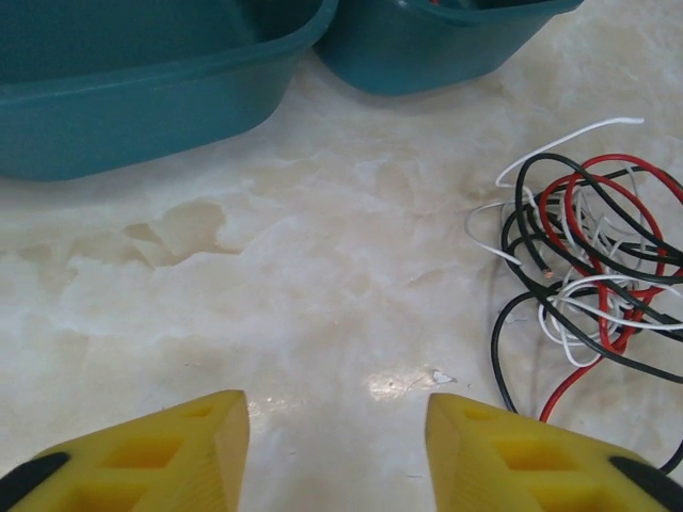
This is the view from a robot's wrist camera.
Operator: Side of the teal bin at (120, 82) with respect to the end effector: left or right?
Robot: left
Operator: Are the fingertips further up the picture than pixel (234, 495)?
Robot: yes
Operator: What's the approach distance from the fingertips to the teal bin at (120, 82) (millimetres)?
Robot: 55
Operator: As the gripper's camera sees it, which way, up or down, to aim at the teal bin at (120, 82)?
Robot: up
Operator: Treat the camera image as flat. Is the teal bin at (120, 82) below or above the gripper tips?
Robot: above
